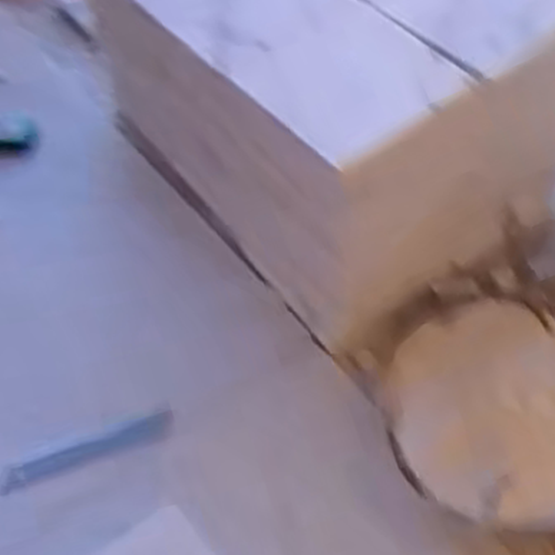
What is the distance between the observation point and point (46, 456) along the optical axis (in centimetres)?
62.9

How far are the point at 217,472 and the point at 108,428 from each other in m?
0.078

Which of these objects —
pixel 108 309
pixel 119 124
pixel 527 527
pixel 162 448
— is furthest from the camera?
pixel 119 124

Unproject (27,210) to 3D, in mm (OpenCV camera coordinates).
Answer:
(-181, -51, 741)

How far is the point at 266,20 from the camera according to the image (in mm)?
575

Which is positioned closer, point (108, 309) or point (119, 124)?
point (108, 309)

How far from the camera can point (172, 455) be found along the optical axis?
2.025 feet

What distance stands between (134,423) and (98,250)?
5.60 inches

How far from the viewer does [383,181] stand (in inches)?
20.56

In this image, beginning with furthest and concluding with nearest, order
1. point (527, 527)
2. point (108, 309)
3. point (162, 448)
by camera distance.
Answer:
1. point (108, 309)
2. point (162, 448)
3. point (527, 527)

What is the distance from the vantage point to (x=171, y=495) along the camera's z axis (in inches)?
23.69

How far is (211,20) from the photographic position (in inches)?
22.94

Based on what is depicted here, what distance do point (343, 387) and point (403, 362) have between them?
4.1 centimetres

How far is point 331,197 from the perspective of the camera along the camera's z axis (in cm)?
51.8

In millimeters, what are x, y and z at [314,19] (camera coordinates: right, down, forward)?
(22, -155, 570)

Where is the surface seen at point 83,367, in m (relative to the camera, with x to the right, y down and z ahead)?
(-0.124, 0.057, 0.665)

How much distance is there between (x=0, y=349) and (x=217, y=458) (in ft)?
0.565

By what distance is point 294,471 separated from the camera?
593 millimetres

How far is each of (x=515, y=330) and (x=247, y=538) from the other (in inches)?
7.84

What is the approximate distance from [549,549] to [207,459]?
0.685ft

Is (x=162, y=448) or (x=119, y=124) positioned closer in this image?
(x=162, y=448)

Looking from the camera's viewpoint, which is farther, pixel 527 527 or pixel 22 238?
pixel 22 238

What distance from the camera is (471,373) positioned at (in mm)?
573
